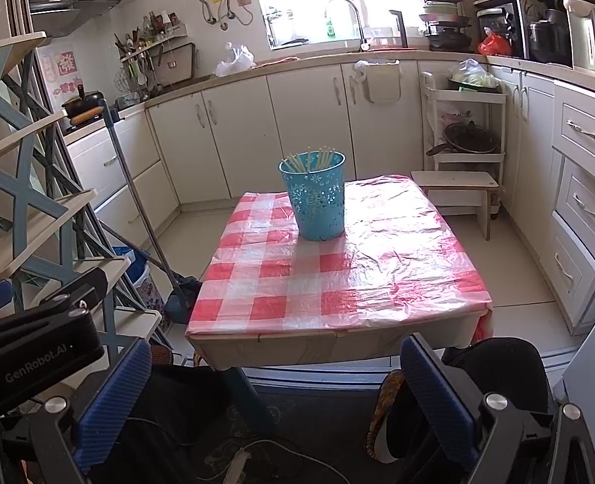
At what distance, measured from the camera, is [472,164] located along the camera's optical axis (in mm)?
1241

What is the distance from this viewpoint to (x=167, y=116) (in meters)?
1.545

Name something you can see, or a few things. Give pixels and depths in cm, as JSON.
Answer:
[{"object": "power strip", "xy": [239, 474], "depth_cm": 56.8}]

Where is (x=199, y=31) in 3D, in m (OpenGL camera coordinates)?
(-0.638, 1.458, -1.674)

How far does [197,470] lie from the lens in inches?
23.62

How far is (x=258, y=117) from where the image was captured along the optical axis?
1498 millimetres

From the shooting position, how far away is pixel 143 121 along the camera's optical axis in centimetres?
151.2

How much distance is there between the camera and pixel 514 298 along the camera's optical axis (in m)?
0.899

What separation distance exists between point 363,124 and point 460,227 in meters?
0.680

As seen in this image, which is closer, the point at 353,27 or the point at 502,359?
the point at 502,359

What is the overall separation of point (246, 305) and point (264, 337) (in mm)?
78

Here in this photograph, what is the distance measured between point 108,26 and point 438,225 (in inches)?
96.54

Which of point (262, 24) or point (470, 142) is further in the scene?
point (262, 24)

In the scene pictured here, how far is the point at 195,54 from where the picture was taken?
5.795ft

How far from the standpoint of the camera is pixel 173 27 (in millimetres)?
1597

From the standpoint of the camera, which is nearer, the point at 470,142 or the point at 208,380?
the point at 208,380

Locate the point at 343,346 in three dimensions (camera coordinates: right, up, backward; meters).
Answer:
(0.073, -0.161, -0.453)

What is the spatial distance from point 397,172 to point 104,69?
7.046 ft
